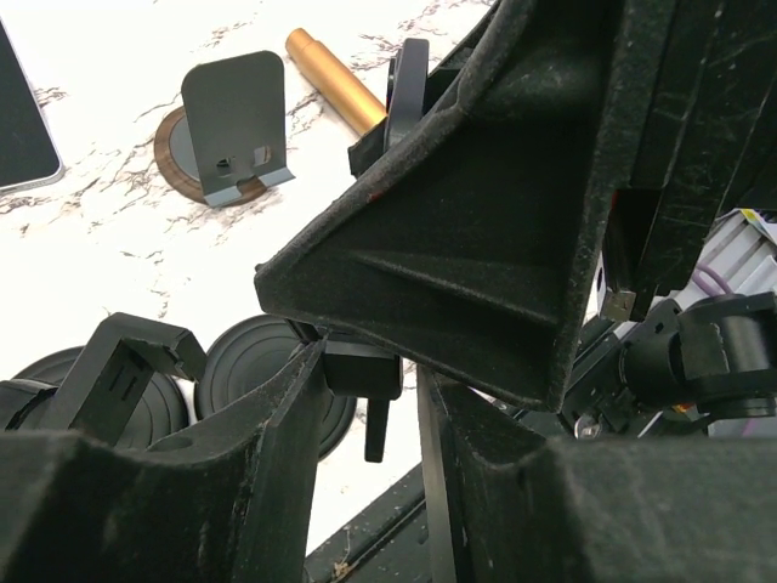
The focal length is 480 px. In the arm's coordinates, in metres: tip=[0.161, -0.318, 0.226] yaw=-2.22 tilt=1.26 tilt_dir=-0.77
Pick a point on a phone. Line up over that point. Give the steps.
Phone: at (30, 163)
Spot straight below the gripper: (371, 357)
Gap right in the image ≈ -0.183 m
Gap up in the image ≈ 0.165 m
Image right, in the arm's axes = (cos(yaw), sin(yaw)) = (cos(-2.22), sin(-2.22)) = (-0.605, -0.797)
Image up, in the arm's axes = (-sin(yaw), cos(yaw)) = (0.797, -0.605)
Move = gap right × image right + gap up × image up = -0.183 × (-0.605, -0.797) + 0.165 × (0.797, -0.605) = (0.242, 0.046) m
Target = tip + move = (0.161, -0.318) + (0.242, 0.046) = (0.403, -0.272) m
Distance to move = √(0.242² + 0.046²) = 0.246 m
Already lined up (within 0.02 m)? 0.246 ≥ 0.02, so no
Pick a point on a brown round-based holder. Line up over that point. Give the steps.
Brown round-based holder: at (179, 179)
Spot straight below the gripper: (371, 357)
Gap right in the image ≈ -0.090 m
Gap up in the image ≈ 0.174 m
Image right, in the arm's axes = (cos(yaw), sin(yaw)) = (cos(-2.22), sin(-2.22)) = (-0.605, -0.797)
Image up, in the arm's axes = (-sin(yaw), cos(yaw)) = (0.797, -0.605)
Move = gap right × image right + gap up × image up = -0.090 × (-0.605, -0.797) + 0.174 × (0.797, -0.605) = (0.193, -0.034) m
Target = tip + move = (0.161, -0.318) + (0.193, -0.034) = (0.354, -0.352) m
Distance to move = √(0.193² + (-0.034)²) = 0.196 m
Already lined up (within 0.02 m)? 0.196 ≥ 0.02, so no
